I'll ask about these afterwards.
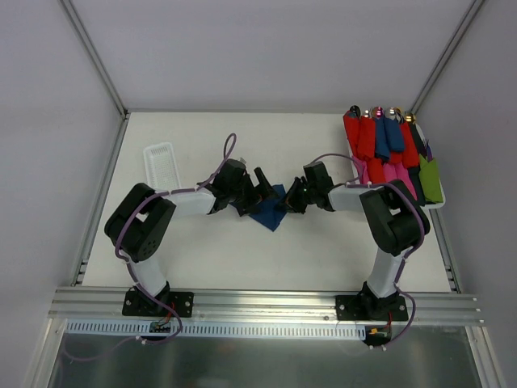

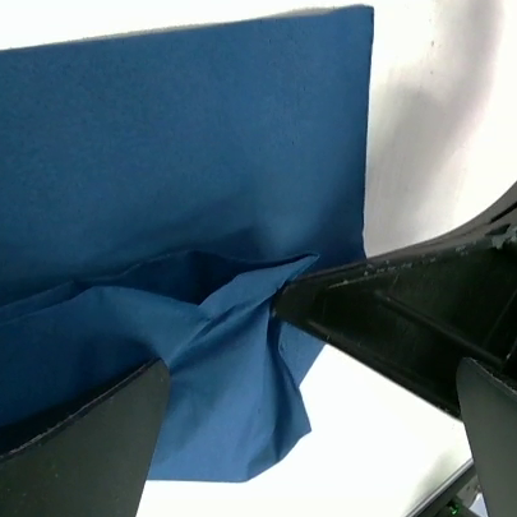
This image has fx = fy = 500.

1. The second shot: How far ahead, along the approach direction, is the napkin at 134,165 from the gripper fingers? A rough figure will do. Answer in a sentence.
It's 0.03 metres.
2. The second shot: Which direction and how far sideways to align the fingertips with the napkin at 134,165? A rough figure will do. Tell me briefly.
0.04 metres to the left, more or less.
